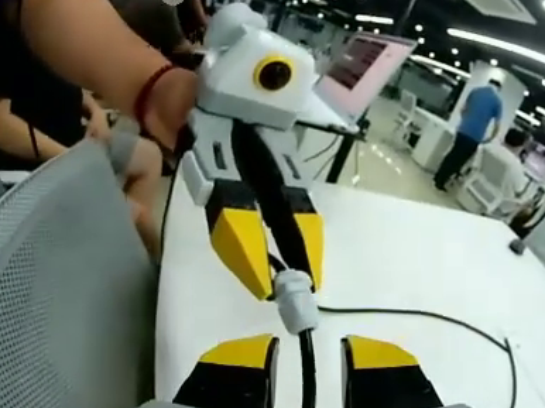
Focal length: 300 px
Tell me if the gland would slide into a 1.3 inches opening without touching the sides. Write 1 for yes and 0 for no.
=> 1
